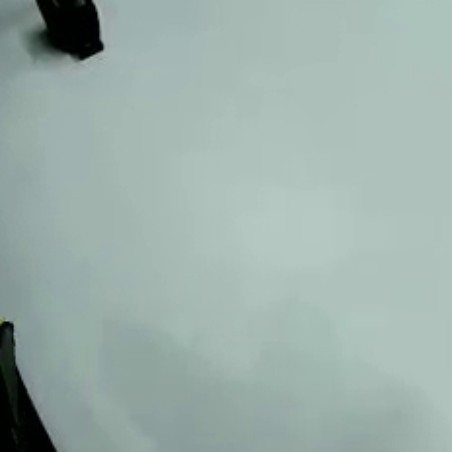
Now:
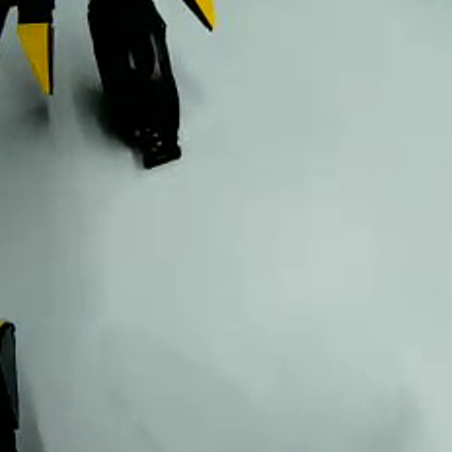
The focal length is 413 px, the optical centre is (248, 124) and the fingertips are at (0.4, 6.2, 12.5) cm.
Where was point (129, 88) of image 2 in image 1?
[61, 16]
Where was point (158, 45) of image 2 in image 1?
out of view
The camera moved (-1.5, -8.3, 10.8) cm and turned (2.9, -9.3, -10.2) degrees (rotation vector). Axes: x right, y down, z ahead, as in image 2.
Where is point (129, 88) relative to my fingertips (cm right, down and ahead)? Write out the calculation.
Match in image 1: (61, 16)
Lens distortion: too large to triangulate
Estimated depth ≈ 24.5 cm
Right of the camera ≈ -7.3 cm
Down from the camera ≈ -2.2 cm
Offset = (right, down, depth) - fingertips = (-7.3, -2.2, 24.5) - (0.4, 6.2, 12.5) = (-7.7, -8.4, 12.0) cm
Between the fingers? no
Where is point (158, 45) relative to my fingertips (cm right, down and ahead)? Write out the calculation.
Match in image 1: out of view, so can't triangulate
Estimated depth ≈ 24.7 cm
Right of the camera = (x - centre x) × depth / focal length = (158 - 248) × 24.7 / 413 = -5.4 cm
Down from the camera = (y - centre y) × depth / focal length = (45 - 124) × 24.7 / 413 = -4.7 cm
Offset = (right, down, depth) - fingertips = (-5.4, -4.7, 24.7) - (0.4, 6.2, 12.5) = (-5.8, -10.9, 12.2) cm
Between the fingers? no
